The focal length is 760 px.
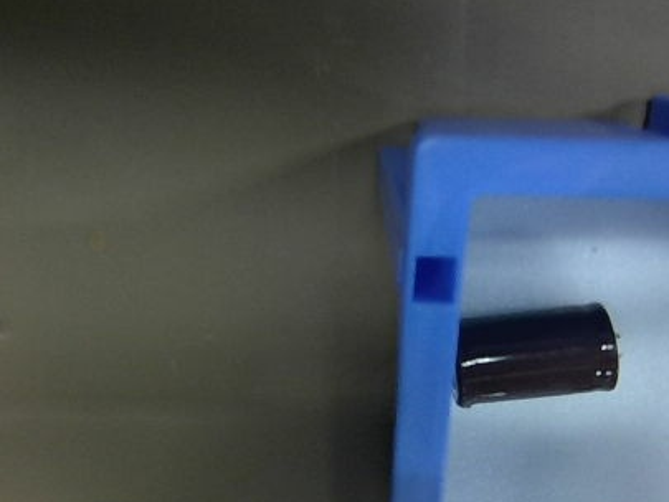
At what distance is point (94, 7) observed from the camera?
0.868 feet

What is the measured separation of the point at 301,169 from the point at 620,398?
143 millimetres

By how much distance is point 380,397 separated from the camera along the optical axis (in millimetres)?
302

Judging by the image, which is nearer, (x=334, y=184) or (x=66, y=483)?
(x=334, y=184)

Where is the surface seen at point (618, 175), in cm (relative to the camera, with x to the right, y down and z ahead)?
(5.6, -1.5, 15.5)

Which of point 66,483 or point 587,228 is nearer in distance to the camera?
point 587,228

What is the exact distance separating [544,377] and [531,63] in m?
0.11

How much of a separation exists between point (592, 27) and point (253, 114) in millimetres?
119

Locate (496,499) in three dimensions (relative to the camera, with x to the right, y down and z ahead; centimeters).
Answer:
(6.2, 9.5, 29.3)

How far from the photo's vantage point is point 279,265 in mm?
288

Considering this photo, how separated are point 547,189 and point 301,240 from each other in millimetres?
141

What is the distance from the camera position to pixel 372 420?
305 millimetres

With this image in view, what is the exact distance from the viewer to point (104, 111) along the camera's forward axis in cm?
27.3

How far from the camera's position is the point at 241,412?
0.30 meters

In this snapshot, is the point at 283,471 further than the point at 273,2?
Yes

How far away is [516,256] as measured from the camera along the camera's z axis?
267 mm

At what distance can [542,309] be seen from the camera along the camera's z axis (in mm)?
269

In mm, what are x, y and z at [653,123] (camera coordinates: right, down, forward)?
(109, -44, 273)

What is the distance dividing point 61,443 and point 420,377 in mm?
205

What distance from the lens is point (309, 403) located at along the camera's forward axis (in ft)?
0.99

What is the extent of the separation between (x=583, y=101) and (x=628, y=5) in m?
0.03
